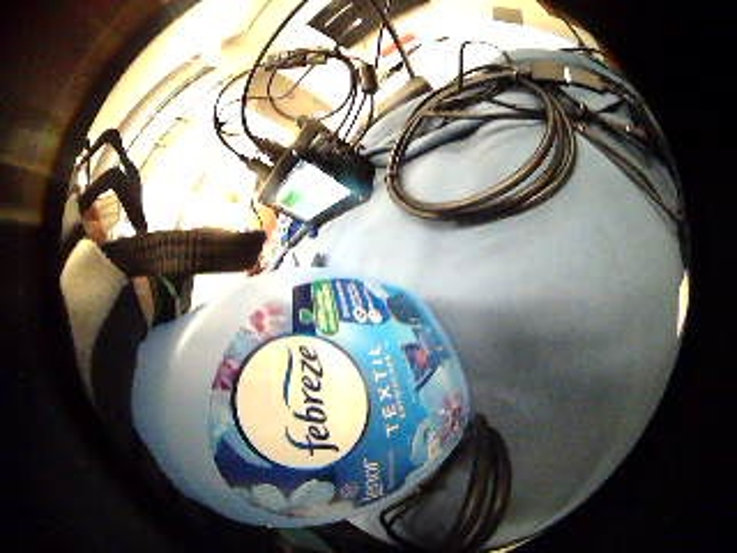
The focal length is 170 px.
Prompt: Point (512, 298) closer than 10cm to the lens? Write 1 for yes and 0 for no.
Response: 1

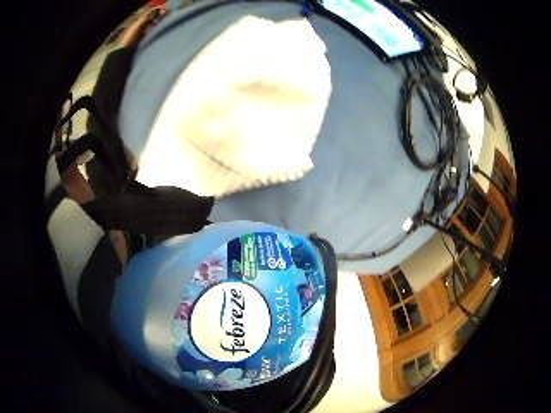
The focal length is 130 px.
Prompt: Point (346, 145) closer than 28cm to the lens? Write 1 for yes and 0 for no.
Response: 1

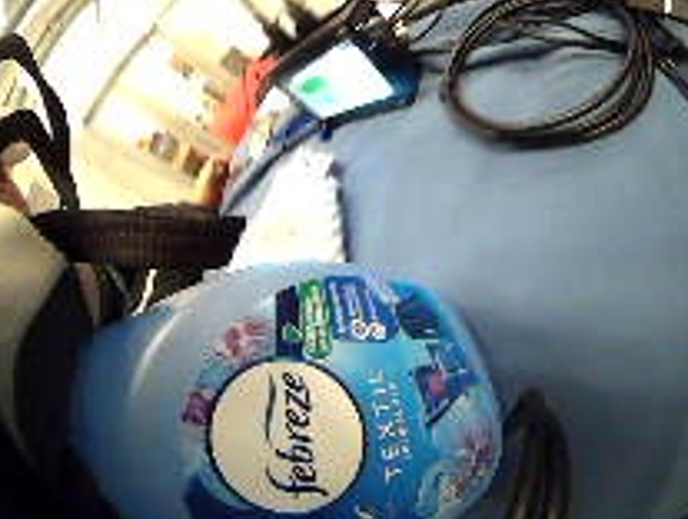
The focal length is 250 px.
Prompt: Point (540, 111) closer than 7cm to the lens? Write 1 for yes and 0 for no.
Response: 0

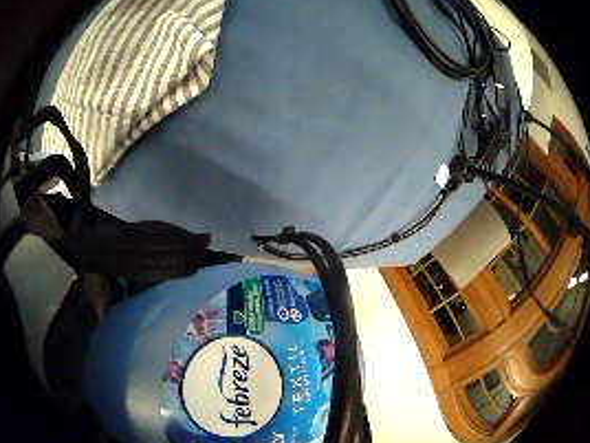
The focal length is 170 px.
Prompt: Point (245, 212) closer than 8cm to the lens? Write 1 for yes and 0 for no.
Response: 0

